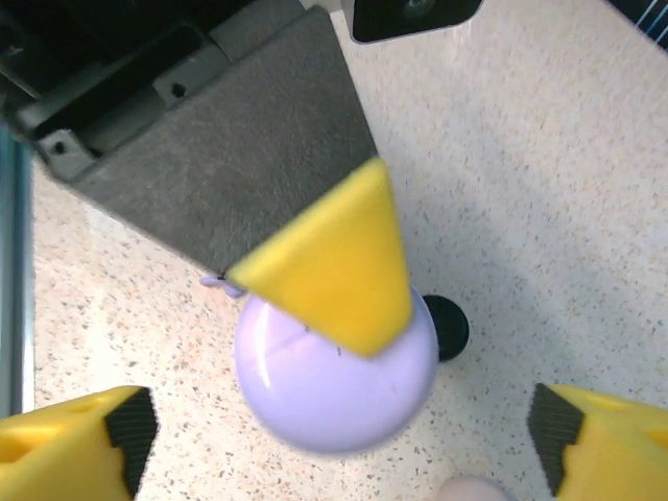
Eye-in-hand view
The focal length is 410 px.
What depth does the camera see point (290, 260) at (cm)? Approximately 7.3 cm.
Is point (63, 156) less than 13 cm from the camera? Yep.
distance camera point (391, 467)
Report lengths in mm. Approximately 258 mm.
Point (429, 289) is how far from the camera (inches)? Approximately 12.6 in.
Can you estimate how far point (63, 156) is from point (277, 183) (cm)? Approximately 4.5 cm.
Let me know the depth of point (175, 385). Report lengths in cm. Approximately 27.6 cm.
